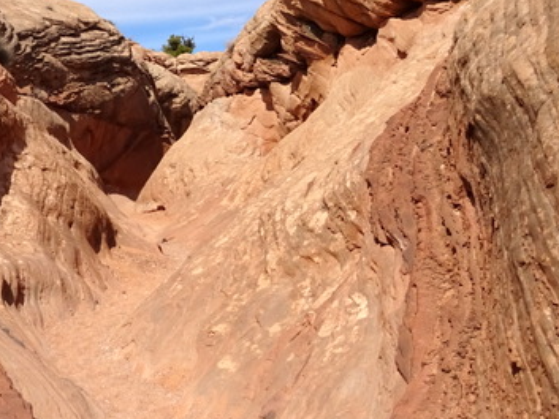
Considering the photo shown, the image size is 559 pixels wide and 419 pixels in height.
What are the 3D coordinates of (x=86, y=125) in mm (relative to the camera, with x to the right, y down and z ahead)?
(-5437, -2373, 23150)

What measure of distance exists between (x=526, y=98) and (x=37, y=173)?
10287 mm

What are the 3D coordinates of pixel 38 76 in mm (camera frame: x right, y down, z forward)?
(-6295, -3500, 21324)

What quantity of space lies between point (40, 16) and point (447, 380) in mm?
18489

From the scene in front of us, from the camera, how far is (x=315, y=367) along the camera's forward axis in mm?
8735

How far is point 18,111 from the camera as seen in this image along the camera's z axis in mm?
15185

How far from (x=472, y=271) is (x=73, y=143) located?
17288 millimetres

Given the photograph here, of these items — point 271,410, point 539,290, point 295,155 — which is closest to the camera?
point 539,290

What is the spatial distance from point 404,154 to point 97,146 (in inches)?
654

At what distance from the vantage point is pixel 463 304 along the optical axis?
705 centimetres

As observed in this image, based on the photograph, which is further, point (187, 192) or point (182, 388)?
point (187, 192)

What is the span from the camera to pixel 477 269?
6915 mm

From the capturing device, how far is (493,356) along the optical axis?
6.24 metres

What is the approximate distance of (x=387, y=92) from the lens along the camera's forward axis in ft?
42.4

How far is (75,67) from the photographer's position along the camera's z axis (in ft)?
74.1

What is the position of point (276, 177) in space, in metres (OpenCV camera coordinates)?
(-0.08, -0.58, 15.47)

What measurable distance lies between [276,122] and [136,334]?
11.1 meters

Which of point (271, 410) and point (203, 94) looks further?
point (203, 94)

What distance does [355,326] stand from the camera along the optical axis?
28.4 ft

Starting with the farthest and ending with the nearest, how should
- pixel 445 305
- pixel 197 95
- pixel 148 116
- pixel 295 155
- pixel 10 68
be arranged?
pixel 197 95 → pixel 148 116 → pixel 10 68 → pixel 295 155 → pixel 445 305

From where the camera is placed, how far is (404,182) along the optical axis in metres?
8.68

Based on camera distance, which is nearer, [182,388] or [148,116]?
[182,388]

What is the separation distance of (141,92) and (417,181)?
1829cm
